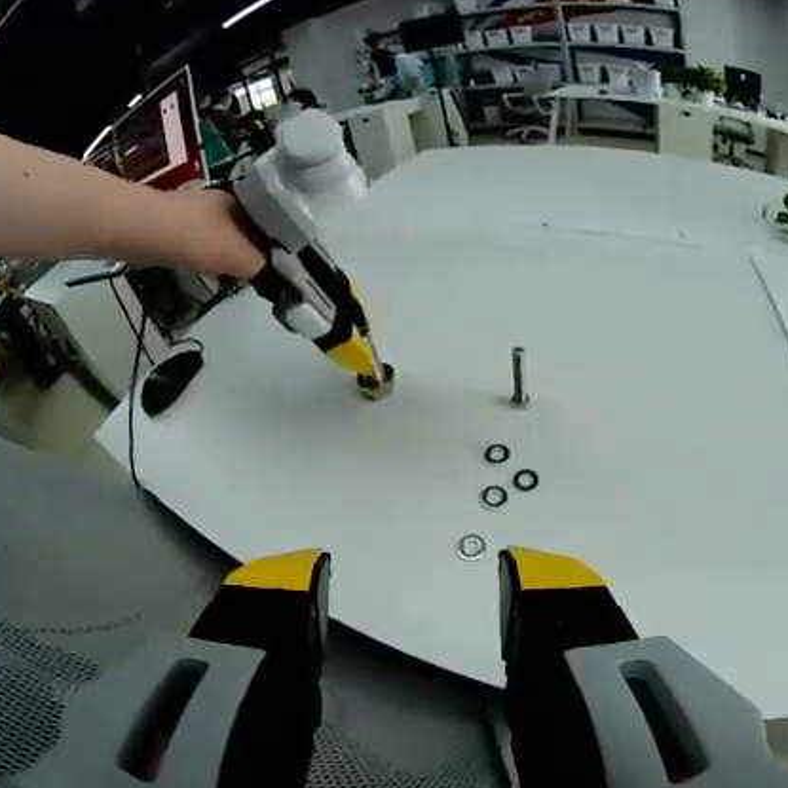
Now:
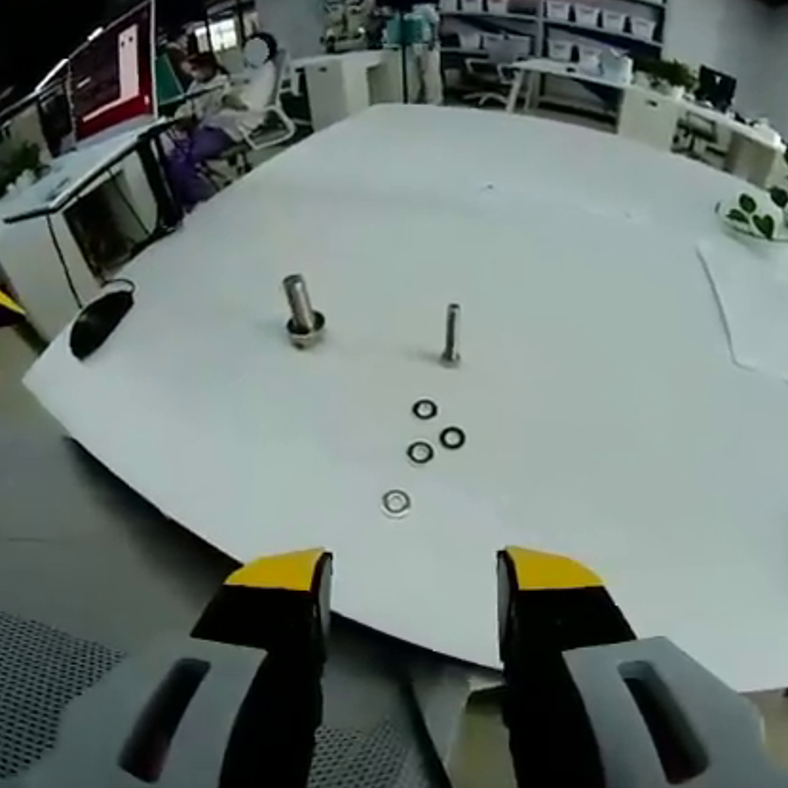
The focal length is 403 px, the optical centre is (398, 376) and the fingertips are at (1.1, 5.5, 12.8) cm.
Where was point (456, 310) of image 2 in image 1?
[521, 353]
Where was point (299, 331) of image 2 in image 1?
[368, 384]
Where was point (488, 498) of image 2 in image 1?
[563, 536]
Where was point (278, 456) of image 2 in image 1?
[352, 507]
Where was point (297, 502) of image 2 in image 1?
[372, 549]
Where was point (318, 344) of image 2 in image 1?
[388, 396]
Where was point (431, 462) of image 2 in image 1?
[506, 505]
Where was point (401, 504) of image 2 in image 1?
[476, 548]
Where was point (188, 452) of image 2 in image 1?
[264, 505]
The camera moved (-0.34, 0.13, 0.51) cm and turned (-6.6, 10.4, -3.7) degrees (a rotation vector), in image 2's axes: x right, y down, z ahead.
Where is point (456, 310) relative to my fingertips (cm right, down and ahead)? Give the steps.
Match in image 1: (521, 353)
Lens distortion: small
Corrected for the turn = (521, 353) rotated by (6.6, -10.4, 3.7) degrees = (448, 313)
Parallax in x = 448 - 456 = -8 px, too small to triangulate
Depth by eye ≈ 29.8 cm
Right of the camera ≈ 4.4 cm
Down from the camera ≈ -5.0 cm
From the fingertips = (right, down, depth) - fingertips = (4.4, -5.0, 29.8) - (1.1, 5.5, 12.8) = (3.3, -10.5, 17.0) cm
Between the fingers? no
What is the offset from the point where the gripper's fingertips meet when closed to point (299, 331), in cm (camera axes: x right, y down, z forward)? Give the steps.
Match in image 1: (368, 384)
Lens distortion: small
Corrected for the turn = (368, 384) rotated by (6.6, -10.4, 3.7) degrees = (293, 332)
Parallax in x = 293 - 299 = -6 px, too small to triangulate
Depth by eye ≈ 35.1 cm
Right of the camera ≈ -8.9 cm
Down from the camera ≈ -4.0 cm
From the fingertips = (right, down, depth) - fingertips = (-8.9, -4.0, 35.1) - (1.1, 5.5, 12.8) = (-10.0, -9.5, 22.3) cm
Between the fingers? no
